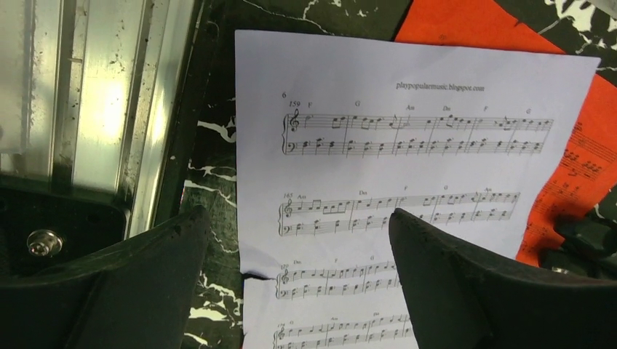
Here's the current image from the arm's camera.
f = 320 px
- Kindly provide the distance between the surface at (522, 206) and the surface at (145, 272). (Unit: mm) A rough figure will do.
- around 241 mm
- Kindly provide the distance between the surface at (506, 174) and the surface at (254, 289). (Unit: mm) A rough figure will do.
- around 182 mm
- Kindly provide the distance between the surface at (418, 156) and the surface at (246, 87). (Unit: mm) A rough figure will do.
- around 108 mm
- the depth at the surface at (510, 19) (mm)? A rough figure will do.
- around 166 mm
